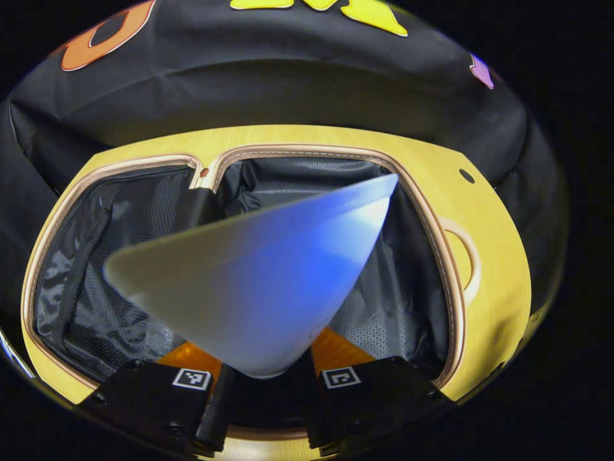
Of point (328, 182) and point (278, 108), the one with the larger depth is point (278, 108).
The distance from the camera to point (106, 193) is fifteen centimetres.
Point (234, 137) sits thirty-two centimetres from the camera.
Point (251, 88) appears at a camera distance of twenty-seven centimetres.
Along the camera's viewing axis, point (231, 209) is twenty centimetres out.
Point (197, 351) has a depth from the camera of eight centimetres.
